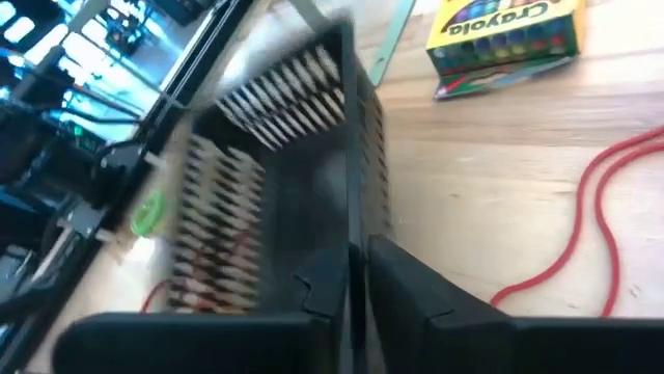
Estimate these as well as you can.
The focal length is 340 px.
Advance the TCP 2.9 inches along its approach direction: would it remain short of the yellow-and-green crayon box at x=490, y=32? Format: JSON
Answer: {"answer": true}
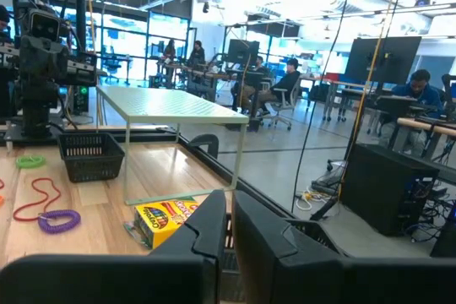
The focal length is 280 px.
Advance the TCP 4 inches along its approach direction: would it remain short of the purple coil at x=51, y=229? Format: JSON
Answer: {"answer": true}
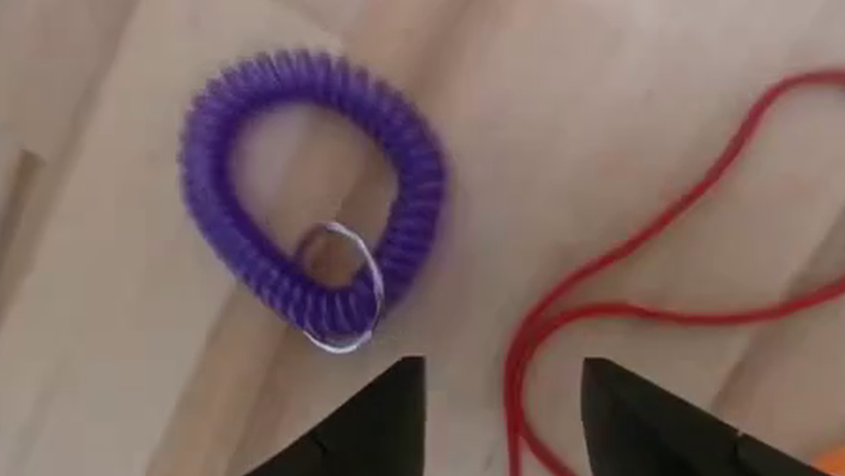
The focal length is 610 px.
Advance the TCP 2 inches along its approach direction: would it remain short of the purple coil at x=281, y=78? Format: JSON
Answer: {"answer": false}
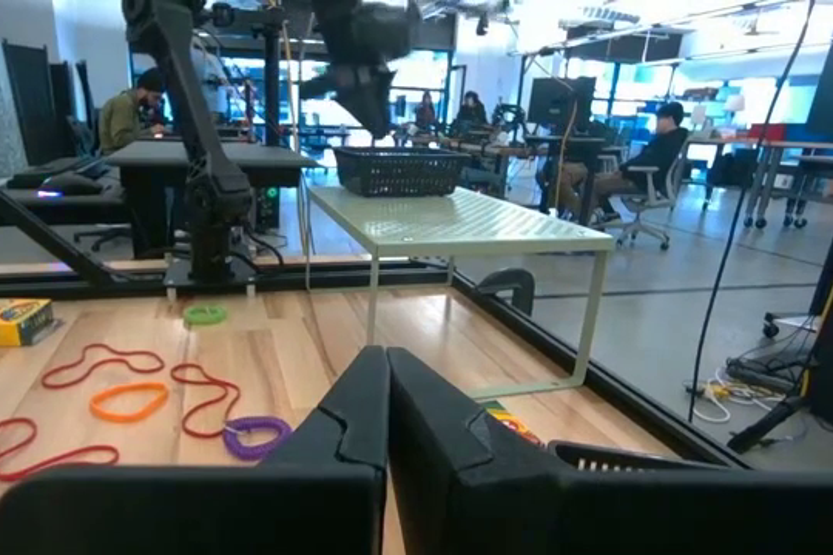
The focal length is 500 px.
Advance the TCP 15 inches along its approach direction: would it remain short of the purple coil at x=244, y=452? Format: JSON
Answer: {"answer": false}
